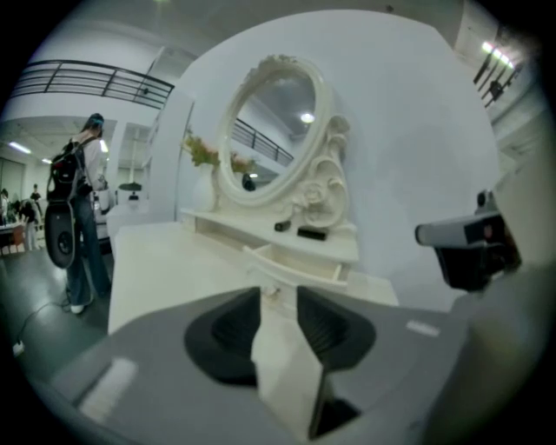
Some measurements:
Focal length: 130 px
- I'm trying to tell which is farther from the camera, the spot at pixel (333,149) or the spot at pixel (181,122).
- The spot at pixel (181,122)
- The spot at pixel (393,223) — depth?
- Roughly 285 millimetres
- Where in the image do you see the drawer, and how far from the camera (in mm)?
- (295,265), 244 millimetres
